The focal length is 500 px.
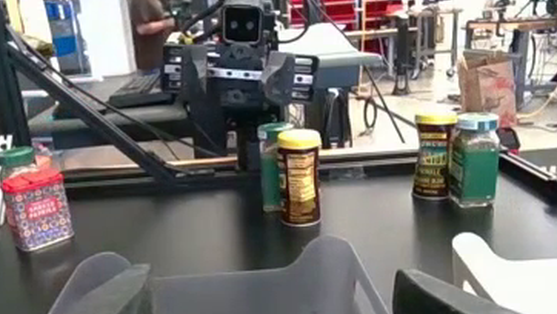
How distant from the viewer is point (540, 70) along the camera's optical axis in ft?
14.443

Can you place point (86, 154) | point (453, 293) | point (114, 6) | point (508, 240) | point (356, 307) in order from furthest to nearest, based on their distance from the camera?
point (114, 6), point (86, 154), point (508, 240), point (356, 307), point (453, 293)

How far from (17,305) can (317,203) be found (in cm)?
34.7

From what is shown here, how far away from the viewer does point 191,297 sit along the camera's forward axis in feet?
1.213

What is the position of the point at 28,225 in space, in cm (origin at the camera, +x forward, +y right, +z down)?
(55.2, -29.2, 7.9)

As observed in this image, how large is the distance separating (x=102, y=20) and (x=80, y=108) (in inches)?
131.98

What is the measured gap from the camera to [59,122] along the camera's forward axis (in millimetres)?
1086

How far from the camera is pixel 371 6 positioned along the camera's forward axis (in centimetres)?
419.8

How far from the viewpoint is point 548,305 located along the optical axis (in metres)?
0.375

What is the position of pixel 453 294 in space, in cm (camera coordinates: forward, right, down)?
(9.0, 3.1, 2.5)

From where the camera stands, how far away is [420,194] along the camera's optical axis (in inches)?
26.35

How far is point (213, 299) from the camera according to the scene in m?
0.372

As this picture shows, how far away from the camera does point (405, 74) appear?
416.9 centimetres

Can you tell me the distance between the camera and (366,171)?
0.786 metres

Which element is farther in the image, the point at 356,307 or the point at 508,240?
the point at 508,240

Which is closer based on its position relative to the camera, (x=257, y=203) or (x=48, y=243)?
(x=48, y=243)

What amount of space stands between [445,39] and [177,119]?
3790 millimetres

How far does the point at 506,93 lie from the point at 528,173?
3.028 m

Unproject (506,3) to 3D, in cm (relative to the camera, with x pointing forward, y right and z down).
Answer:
(402.7, 170.3, -113.9)

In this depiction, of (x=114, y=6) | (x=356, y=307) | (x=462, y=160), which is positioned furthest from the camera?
(x=114, y=6)

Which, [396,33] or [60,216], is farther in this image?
[396,33]

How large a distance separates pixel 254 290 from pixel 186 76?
0.306 meters

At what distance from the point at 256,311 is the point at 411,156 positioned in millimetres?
488
